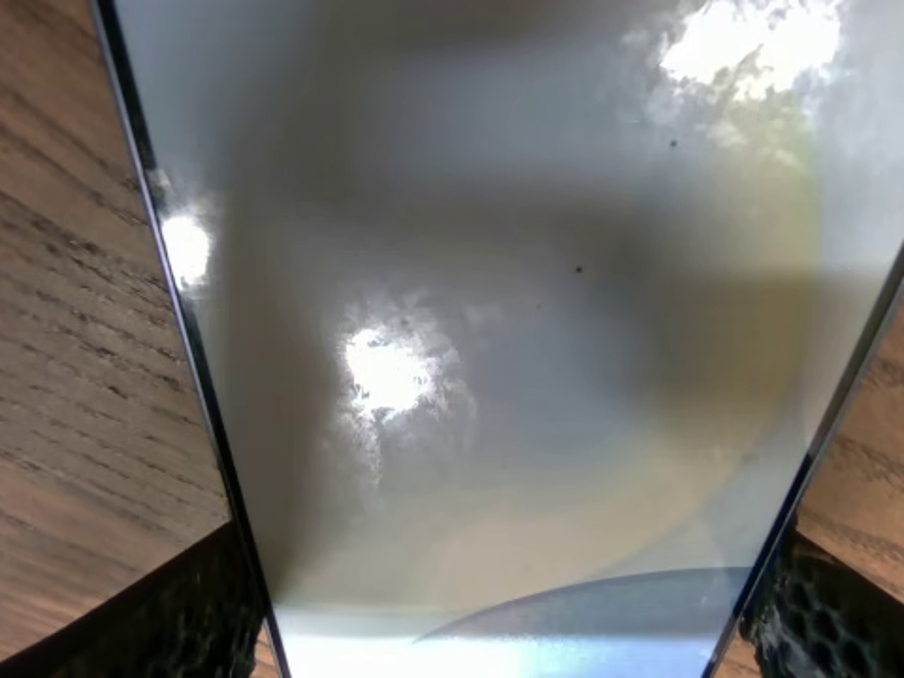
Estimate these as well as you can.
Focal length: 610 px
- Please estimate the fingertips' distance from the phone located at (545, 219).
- Estimated at 2.1 inches.
